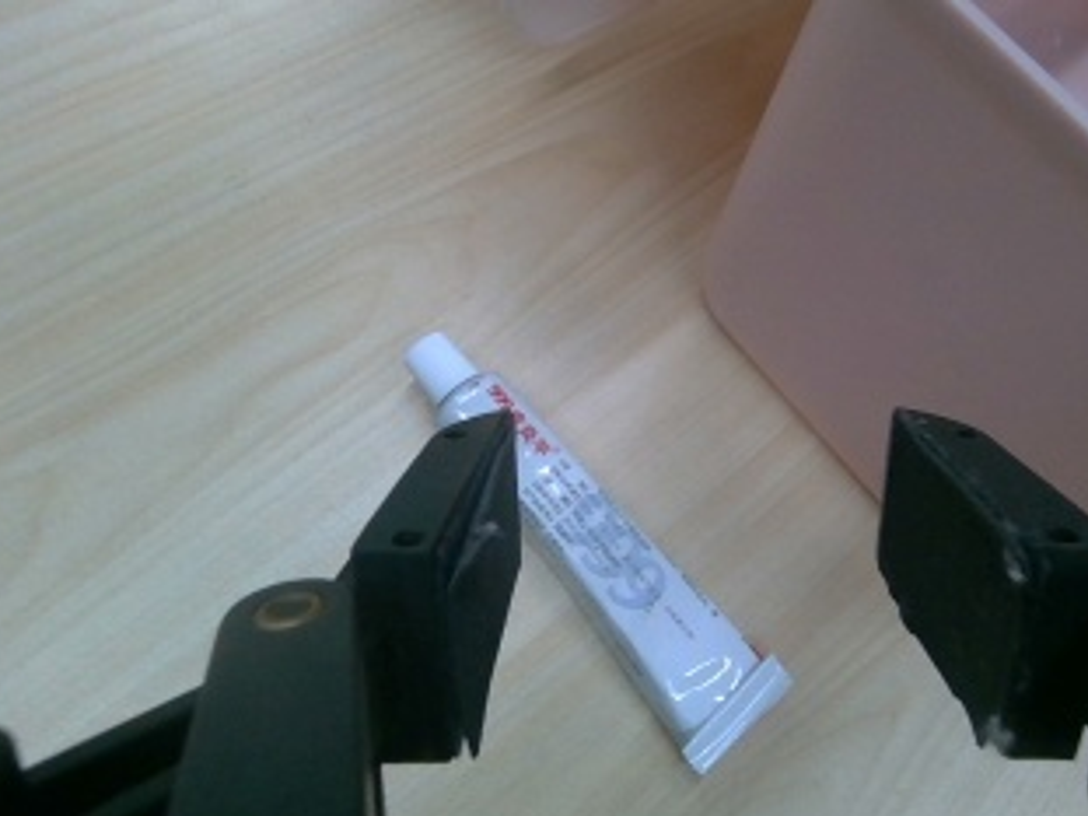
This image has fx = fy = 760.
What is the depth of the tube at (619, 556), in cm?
18.8
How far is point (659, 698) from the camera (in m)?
0.185
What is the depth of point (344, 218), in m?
0.218
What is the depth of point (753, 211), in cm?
18.1
